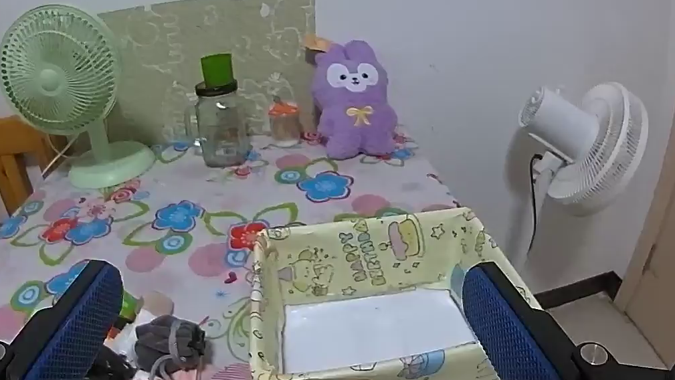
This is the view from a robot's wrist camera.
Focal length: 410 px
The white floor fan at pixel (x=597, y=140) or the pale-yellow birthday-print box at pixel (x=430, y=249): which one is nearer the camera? The pale-yellow birthday-print box is nearer.
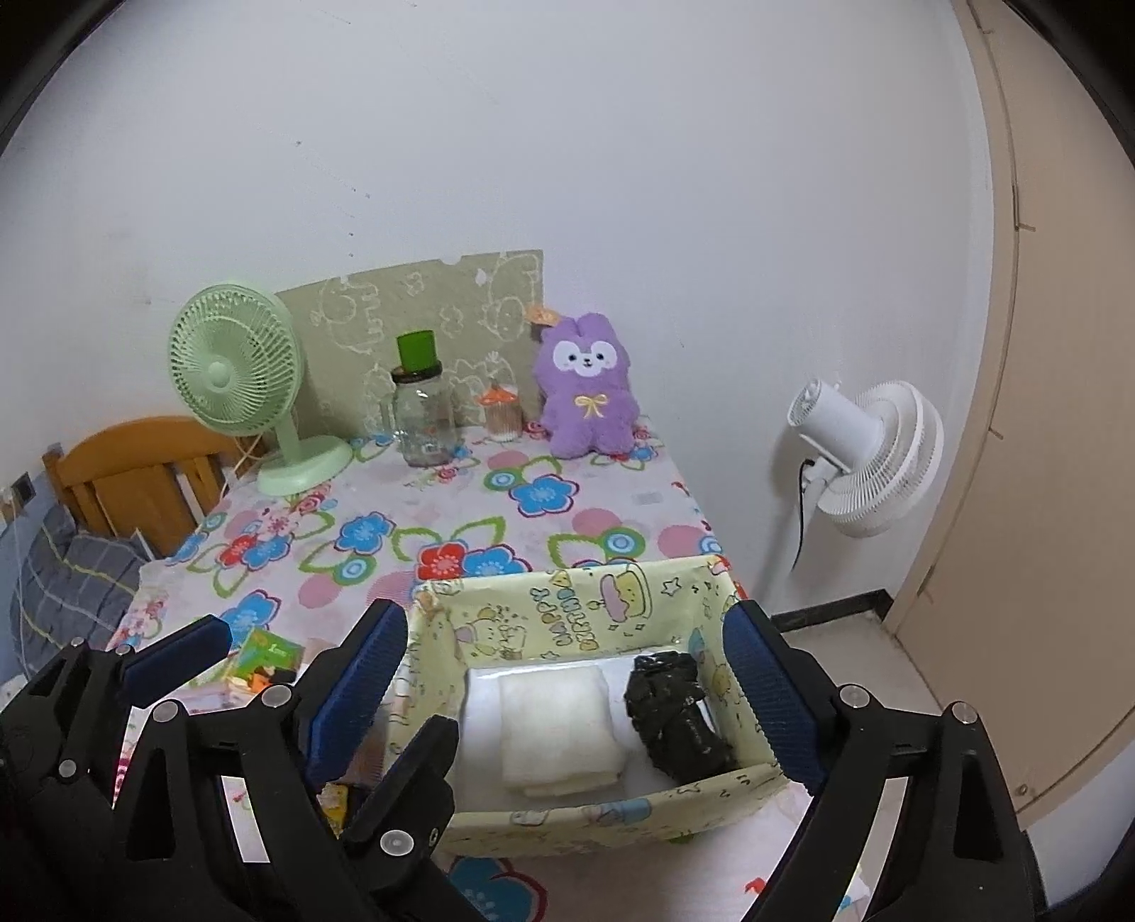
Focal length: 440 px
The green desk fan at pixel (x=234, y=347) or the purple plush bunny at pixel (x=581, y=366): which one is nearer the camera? The green desk fan is nearer.
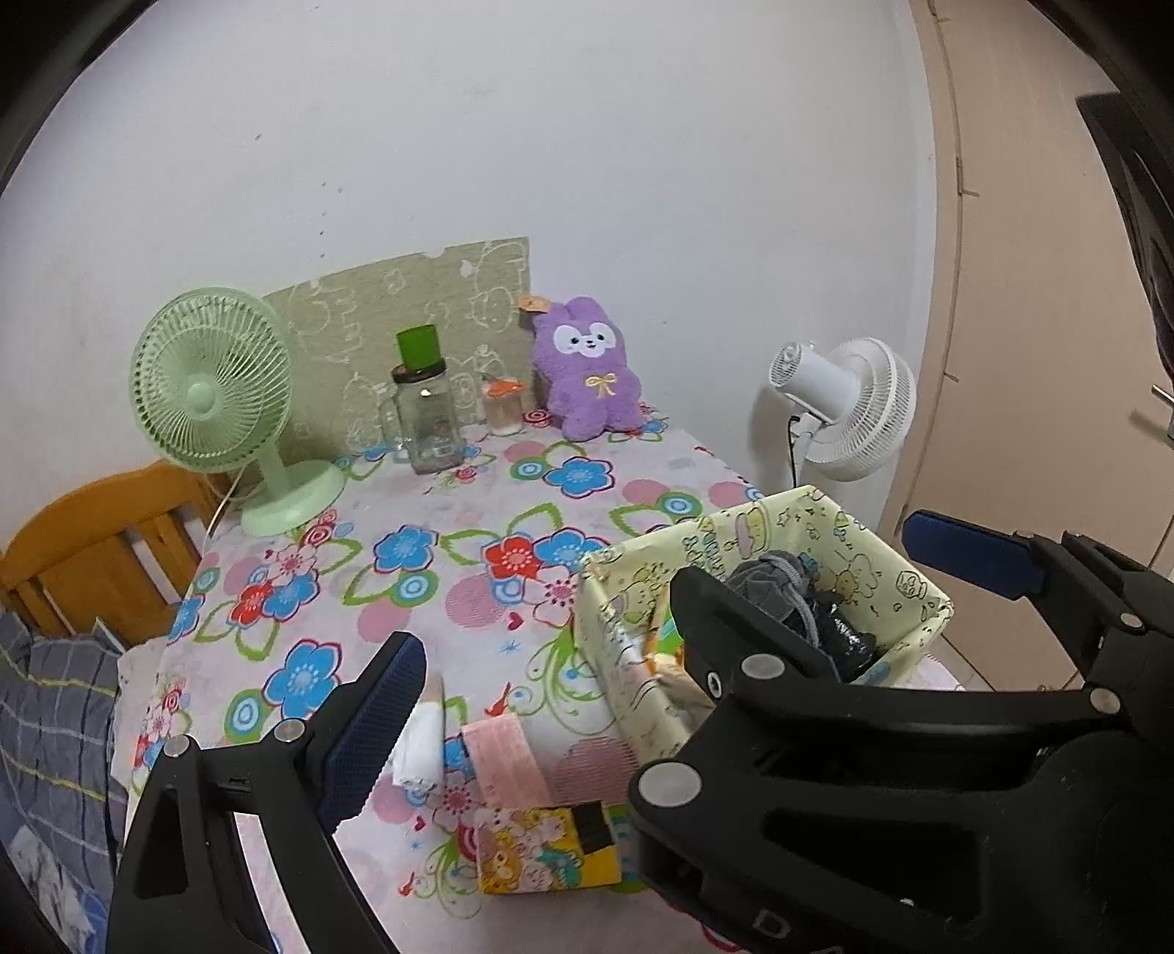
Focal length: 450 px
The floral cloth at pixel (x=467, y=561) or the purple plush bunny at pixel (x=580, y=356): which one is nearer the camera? The floral cloth is nearer.
